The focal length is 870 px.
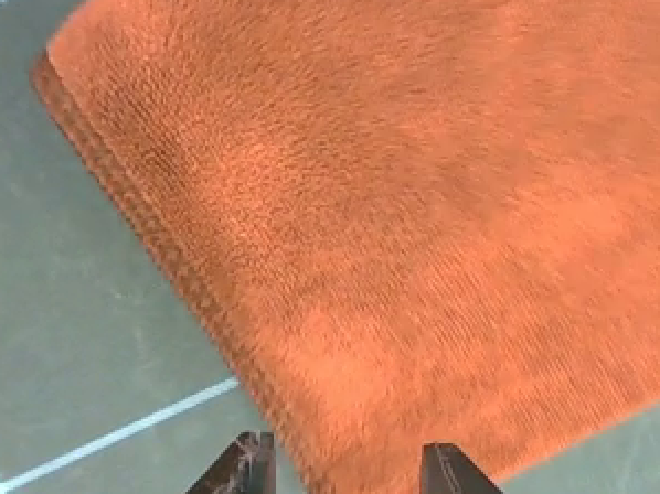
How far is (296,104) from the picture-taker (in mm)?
194

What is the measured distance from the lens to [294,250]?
0.665ft

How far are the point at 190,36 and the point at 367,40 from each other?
3.7 cm

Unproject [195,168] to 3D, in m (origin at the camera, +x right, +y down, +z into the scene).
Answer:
(-0.030, -0.017, 0.197)

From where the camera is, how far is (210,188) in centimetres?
19.9

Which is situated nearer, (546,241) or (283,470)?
(546,241)

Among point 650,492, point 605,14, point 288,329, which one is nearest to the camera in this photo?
point 605,14

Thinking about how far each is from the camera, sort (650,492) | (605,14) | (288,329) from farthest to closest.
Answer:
1. (650,492)
2. (288,329)
3. (605,14)

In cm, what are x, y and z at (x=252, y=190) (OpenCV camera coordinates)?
(-1.7, -1.2, 20.0)

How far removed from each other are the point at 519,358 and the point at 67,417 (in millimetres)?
124

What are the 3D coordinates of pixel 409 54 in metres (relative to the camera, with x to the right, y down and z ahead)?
(0.017, -0.041, 0.190)

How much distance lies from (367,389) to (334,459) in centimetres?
2.0

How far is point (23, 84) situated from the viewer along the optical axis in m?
0.214

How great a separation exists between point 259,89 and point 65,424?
111 mm

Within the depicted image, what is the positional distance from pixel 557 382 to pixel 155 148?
0.109m

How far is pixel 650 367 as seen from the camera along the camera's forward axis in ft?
0.678

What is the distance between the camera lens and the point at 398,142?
195 millimetres

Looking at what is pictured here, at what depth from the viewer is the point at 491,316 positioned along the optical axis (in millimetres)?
205

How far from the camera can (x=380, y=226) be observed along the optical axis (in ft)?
0.657

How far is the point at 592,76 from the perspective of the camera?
7.47 inches

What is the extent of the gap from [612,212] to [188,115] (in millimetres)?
97

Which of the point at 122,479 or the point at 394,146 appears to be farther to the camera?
the point at 122,479
